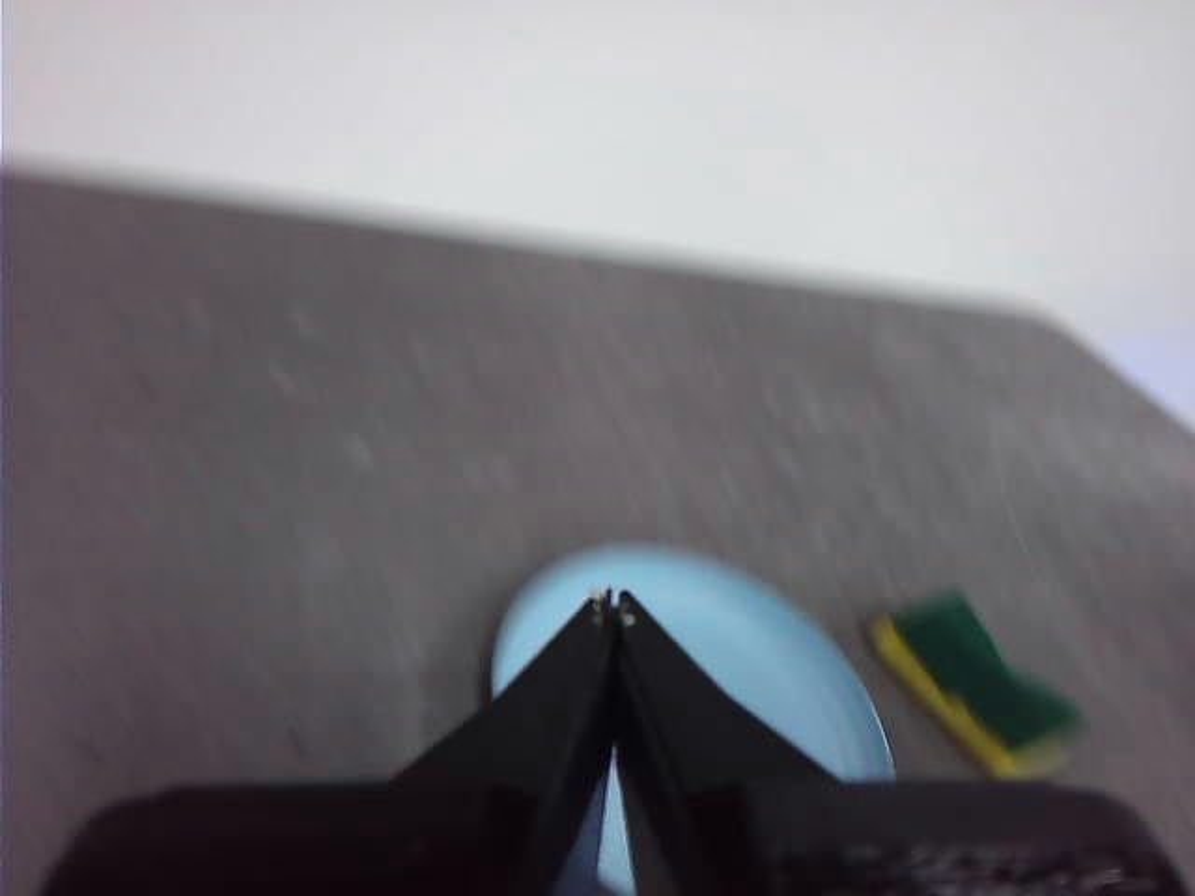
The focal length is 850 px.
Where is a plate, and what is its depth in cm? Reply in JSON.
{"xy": [747, 656], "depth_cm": 46.3}
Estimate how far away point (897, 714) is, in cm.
47.8
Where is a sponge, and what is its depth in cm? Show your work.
Pixel: (975, 680)
Edge pixels: (940, 720), (1002, 658)
Size in pixels = √((1002 - 940)² + (720 - 658)²) = 88 px
True size ≈ 5.1 cm
Distance from the camera = focal length · true size / size in pixels = 850 · 5.1 / 88 = 49.3 cm
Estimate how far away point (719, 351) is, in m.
0.753
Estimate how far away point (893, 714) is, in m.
0.477
